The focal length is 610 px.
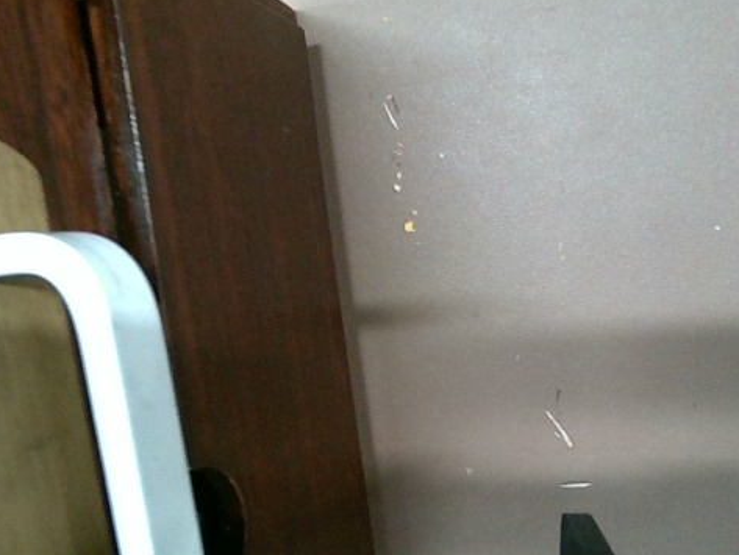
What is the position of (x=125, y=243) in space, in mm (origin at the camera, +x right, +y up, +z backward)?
(-58, 8, -151)

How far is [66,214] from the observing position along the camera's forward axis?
0.13 metres

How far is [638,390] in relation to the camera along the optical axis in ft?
0.72

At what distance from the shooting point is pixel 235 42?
200 mm

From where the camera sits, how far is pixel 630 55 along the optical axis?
20.8 centimetres

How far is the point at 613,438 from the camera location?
0.22 m

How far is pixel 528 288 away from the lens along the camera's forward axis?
0.23 m

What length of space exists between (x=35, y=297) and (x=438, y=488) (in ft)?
0.61

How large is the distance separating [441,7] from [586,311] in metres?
0.13

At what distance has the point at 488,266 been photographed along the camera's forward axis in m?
0.24

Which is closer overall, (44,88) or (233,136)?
(44,88)

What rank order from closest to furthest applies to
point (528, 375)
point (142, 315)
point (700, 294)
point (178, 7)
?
point (142, 315), point (178, 7), point (700, 294), point (528, 375)

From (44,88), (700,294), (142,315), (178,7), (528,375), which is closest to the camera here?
(142,315)

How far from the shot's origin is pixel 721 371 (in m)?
0.21

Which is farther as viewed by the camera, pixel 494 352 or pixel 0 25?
pixel 494 352

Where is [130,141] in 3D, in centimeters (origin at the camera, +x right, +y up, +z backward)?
(-5.7, 3.2, -15.0)

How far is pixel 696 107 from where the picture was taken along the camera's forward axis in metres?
0.20

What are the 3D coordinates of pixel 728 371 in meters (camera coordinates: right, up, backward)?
(0.130, -0.034, -0.206)

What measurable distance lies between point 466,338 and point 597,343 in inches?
2.02

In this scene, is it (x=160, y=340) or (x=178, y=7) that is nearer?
(x=160, y=340)

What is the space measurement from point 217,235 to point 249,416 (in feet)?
0.17

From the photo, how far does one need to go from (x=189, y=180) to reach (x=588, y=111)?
0.14m

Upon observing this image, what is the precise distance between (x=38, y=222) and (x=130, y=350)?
0.04 m
